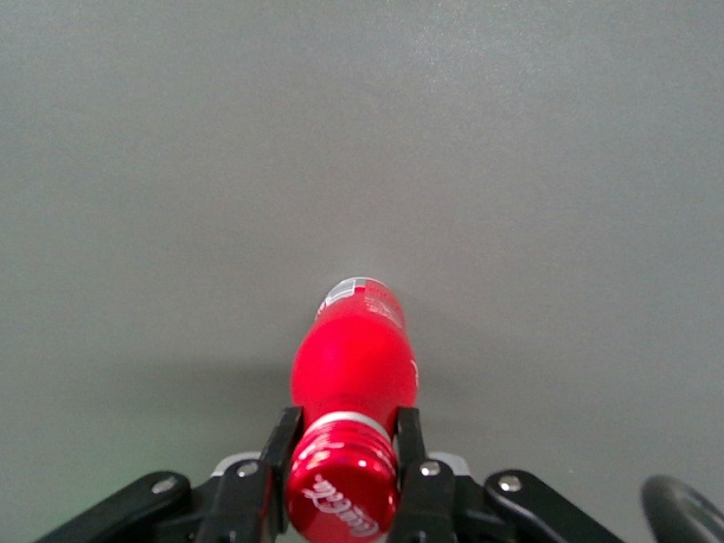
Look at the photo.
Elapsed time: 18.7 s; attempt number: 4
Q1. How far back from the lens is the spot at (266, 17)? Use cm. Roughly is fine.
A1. 27 cm

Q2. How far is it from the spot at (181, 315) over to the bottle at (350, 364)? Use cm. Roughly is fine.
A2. 18 cm

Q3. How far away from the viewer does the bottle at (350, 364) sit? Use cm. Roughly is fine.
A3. 16 cm

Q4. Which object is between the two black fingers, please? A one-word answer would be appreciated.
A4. Bottle

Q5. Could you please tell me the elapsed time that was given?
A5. 18.7 s

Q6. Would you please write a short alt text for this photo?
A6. A red bottle with a shiny cap sits between black gripper fingers against a plain grey surface.

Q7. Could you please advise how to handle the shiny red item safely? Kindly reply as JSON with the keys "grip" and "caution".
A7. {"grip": "hold it firmly but gently around its narrower end", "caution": "avoid squeezing hard or dropping it"}

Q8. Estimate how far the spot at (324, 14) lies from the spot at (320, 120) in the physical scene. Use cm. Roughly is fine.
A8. 6 cm

